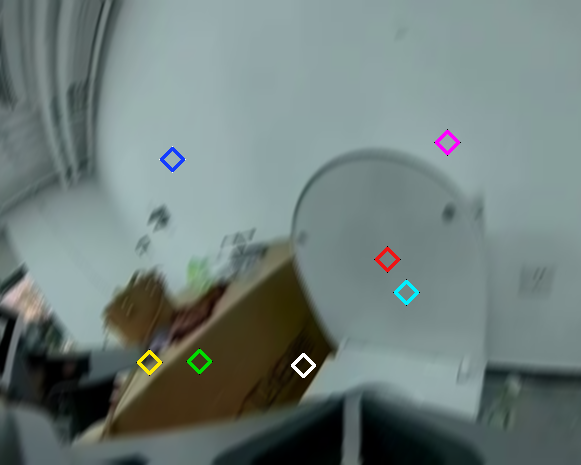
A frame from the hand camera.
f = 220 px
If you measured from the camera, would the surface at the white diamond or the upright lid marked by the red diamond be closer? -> the upright lid marked by the red diamond
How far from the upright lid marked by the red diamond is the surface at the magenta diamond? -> 29.5 cm
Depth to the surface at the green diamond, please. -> 39.8 cm
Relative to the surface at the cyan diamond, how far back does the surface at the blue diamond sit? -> 86.2 cm
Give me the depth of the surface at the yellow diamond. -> 42.3 cm
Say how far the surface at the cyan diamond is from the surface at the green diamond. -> 42.1 cm
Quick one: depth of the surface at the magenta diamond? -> 38.9 cm
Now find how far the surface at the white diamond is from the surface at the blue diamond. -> 119.0 cm
